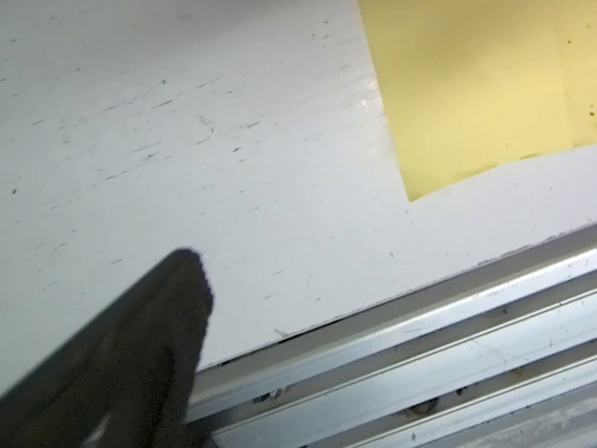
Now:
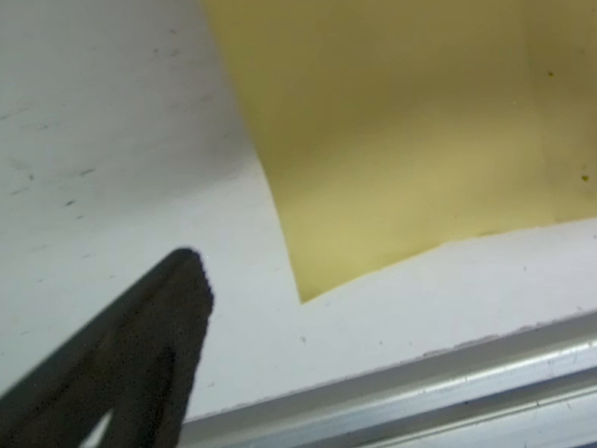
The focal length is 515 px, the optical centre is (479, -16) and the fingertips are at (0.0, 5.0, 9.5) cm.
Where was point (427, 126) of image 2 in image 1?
[490, 80]
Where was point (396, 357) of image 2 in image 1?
[458, 267]
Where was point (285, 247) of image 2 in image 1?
[398, 169]
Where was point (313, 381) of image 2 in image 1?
[396, 291]
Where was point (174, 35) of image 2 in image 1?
[327, 24]
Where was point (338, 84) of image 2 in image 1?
[435, 53]
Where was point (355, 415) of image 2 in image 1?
[427, 320]
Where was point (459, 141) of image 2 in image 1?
[511, 90]
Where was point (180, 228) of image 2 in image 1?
[316, 164]
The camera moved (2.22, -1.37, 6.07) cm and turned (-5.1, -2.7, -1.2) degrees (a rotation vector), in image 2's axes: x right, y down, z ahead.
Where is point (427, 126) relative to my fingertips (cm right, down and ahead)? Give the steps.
In image 1: (490, 80)
Lens distortion: small
With the camera's turn undone = (490, 80) rotated by (5.1, 2.7, 1.2) degrees = (513, 34)
Shift in y = 34 - 126 = -92 px
Pixels from centre = 34 - (-16) = 50 px
Depth = (focal length * move down - pixels from centre * move ahead) / shift = (515 * (-1.37) - 50 * 6.07) / (-92) = (-705.55 - 303.5) / (-92) = -1009.05 / (-92) = 11.0 cm
Right of the camera ~ -1.1 cm
Down from the camera ~ 2.8 cm
Offset = (right, down, depth) - fingertips = (-1.1, 2.8, 11.0) - (0.0, 5.0, 9.5) = (-1.1, -2.2, 1.5) cm
If I closed now, would that point be between the fingertips? no
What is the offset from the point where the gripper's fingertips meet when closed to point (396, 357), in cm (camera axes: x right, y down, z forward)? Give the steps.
In image 1: (458, 267)
Lens distortion: small
With the camera's turn undone = (458, 267) rotated by (5.1, 2.7, 1.2) degrees = (477, 209)
Shift in y = 209 - 357 = -148 px
Pixels from centre = 209 - (-16) = 225 px
Depth = (focal length * move down - pixels from centre * move ahead) / shift = (515 * (-1.37) - 225 * 6.07) / (-148) = (-705.55 - 1365.75) / (-148) = -2071.3 / (-148) = 14.0 cm
Right of the camera ~ -2.3 cm
Down from the camera ~ 9.5 cm
Offset = (right, down, depth) - fingertips = (-2.3, 9.5, 14.0) - (0.0, 5.0, 9.5) = (-2.3, 4.5, 4.5) cm
If I closed now, would that point be between the fingertips? no
